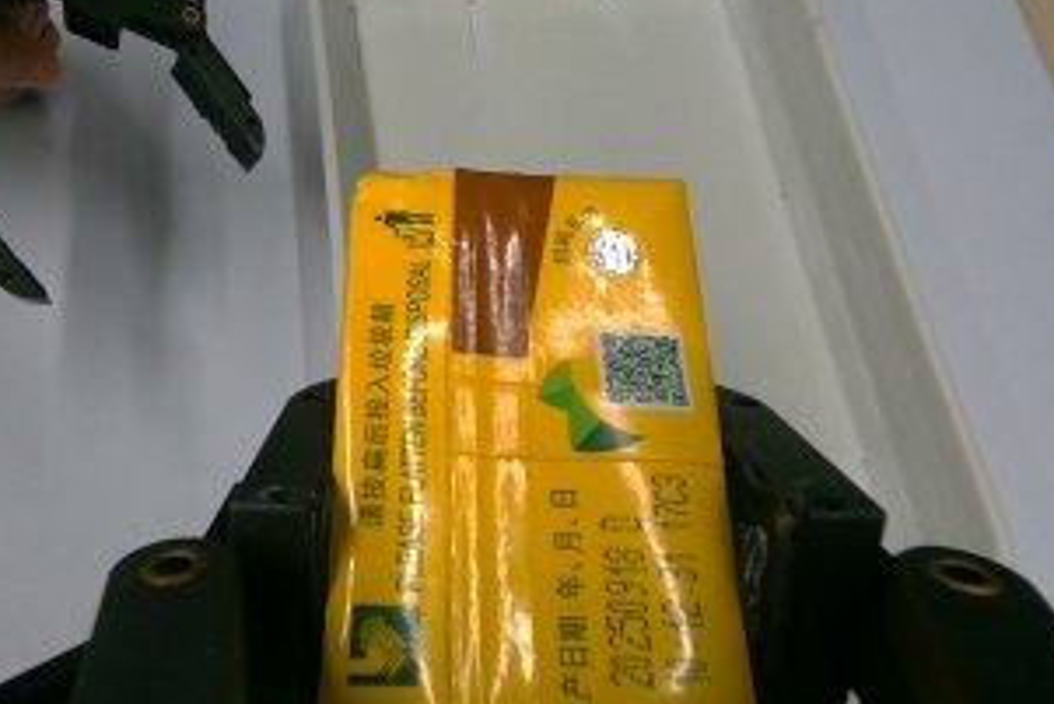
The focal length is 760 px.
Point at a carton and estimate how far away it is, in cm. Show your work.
Pixel: (541, 485)
Opposite edges: (334, 465), (723, 465)
Span in the image = 723 - 334 = 389 px
Actual span ≈ 4.2 cm
Depth = focal length × actual span / span in the image = 760 × 4.2 / 389 = 8.2 cm
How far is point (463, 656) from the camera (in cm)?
7.5
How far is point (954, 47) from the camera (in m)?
0.362
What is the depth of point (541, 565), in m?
0.078
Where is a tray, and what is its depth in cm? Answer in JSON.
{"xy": [772, 152], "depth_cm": 33.3}
